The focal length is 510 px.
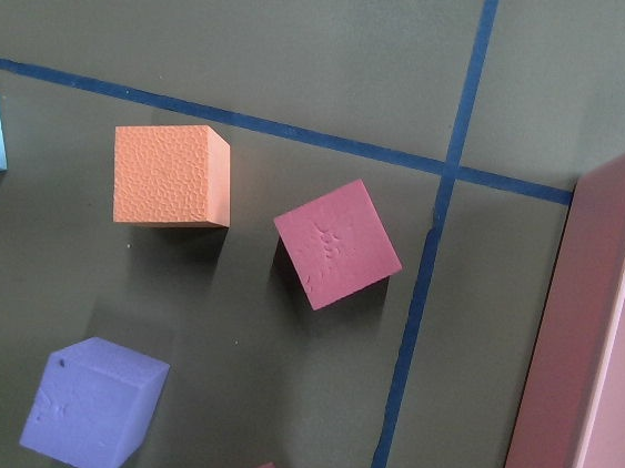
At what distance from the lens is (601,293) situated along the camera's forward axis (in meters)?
0.283

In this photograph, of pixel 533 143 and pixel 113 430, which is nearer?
pixel 113 430

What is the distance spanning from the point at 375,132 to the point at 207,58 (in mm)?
138

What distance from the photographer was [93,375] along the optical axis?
1.033 ft

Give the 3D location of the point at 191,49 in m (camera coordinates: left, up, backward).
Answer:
(0.090, 0.138, -0.380)

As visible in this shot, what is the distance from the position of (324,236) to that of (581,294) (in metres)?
0.157

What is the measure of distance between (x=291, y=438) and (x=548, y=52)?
33.4cm

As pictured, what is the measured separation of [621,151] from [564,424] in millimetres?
200

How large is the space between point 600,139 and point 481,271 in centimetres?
12.7

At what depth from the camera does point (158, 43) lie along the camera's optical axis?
382mm

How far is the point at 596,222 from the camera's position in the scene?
1.022ft

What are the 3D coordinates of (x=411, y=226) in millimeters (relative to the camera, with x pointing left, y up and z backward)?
(-71, 5, -370)

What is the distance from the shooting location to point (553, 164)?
0.366 meters

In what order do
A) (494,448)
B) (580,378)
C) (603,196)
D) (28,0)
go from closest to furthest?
(580,378) → (603,196) → (494,448) → (28,0)

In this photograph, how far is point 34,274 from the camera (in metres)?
0.381

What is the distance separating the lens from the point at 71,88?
384 mm

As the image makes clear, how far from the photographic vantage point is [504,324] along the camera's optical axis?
1.197ft

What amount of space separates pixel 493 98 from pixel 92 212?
1.003 feet

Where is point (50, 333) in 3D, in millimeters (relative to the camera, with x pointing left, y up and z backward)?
(193, -73, -379)

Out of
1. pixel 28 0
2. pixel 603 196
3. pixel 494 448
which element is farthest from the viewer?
pixel 28 0

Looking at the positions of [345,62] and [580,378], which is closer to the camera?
[580,378]

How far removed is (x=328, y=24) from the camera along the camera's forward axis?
0.376 meters

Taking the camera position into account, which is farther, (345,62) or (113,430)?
(345,62)
